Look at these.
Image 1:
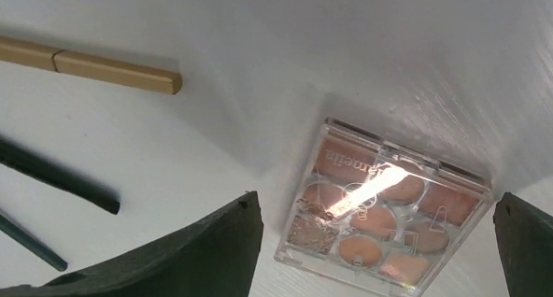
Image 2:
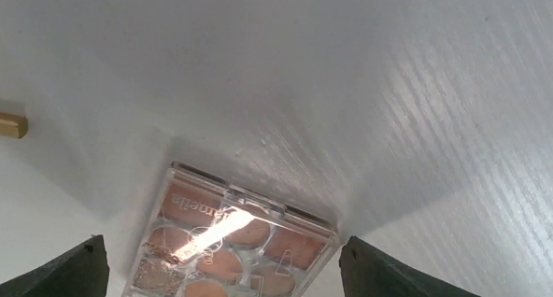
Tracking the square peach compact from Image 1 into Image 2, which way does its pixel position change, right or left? Left
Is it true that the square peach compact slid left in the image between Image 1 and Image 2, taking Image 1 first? Yes
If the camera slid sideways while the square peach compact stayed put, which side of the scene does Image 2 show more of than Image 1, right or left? Right
